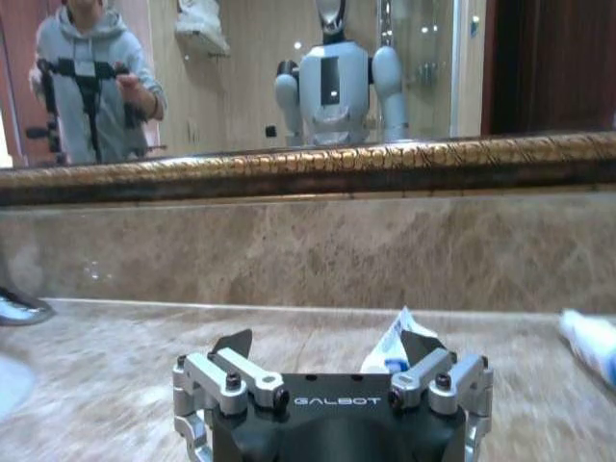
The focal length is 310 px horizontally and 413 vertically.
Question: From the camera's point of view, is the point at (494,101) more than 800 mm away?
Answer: yes

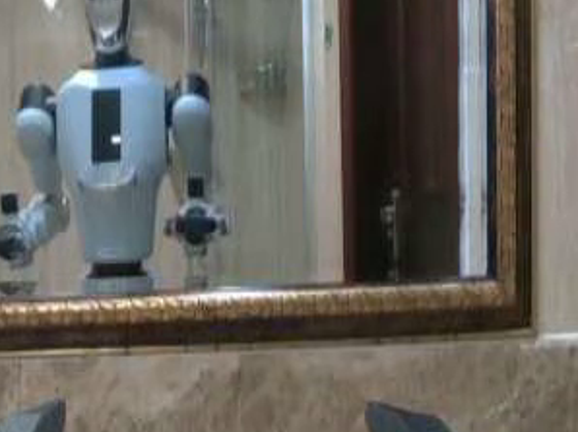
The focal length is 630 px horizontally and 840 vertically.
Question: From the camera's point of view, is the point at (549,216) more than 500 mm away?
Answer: yes

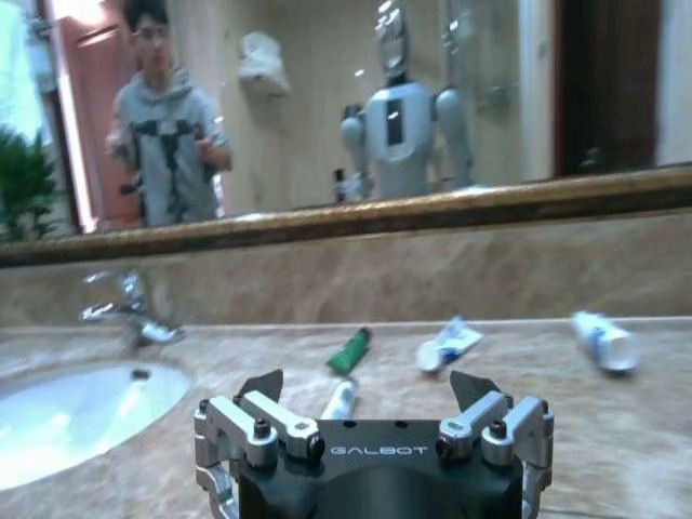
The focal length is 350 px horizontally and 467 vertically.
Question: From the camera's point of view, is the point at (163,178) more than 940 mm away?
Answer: yes

